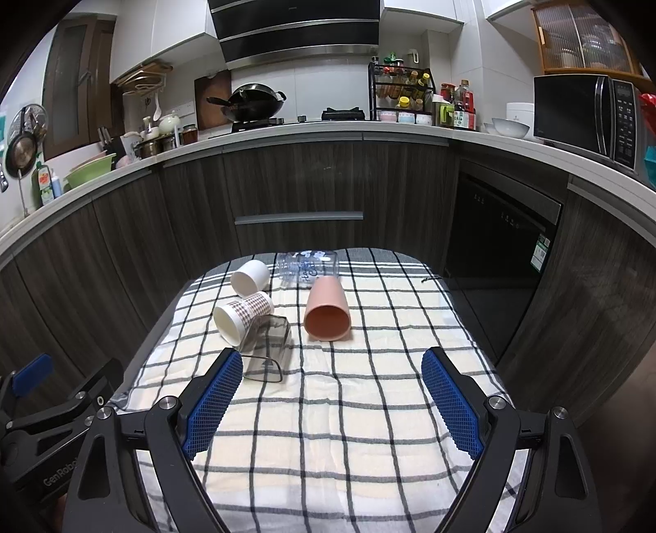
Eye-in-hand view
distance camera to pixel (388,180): 38.1in
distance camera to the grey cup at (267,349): 15.5in
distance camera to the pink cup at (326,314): 17.0in
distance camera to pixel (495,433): 2.1in
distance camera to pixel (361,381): 13.3in
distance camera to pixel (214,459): 9.1in
